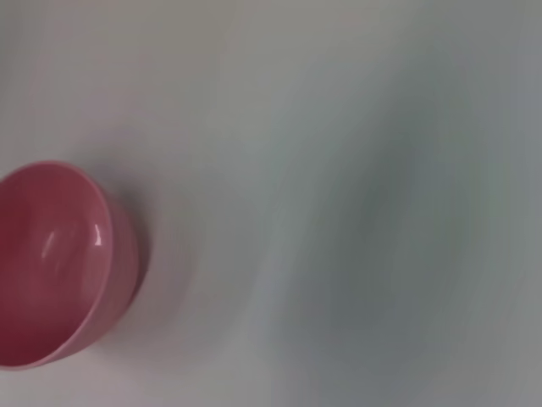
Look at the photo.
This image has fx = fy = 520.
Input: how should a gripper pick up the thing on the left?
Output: pinch it gently by the rim with one finger inside and one outside.
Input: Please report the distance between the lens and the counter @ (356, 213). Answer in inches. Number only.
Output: 15.3
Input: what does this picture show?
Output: a pink bowl or cup sits at the left edge of a plain pale surface with soft shadows across it.
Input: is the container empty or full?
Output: it looks empty from what's in view.
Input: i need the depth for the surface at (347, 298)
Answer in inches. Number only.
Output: 15.0
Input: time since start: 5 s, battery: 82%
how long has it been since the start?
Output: 5 seconds
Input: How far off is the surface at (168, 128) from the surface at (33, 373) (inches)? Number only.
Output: 9.0
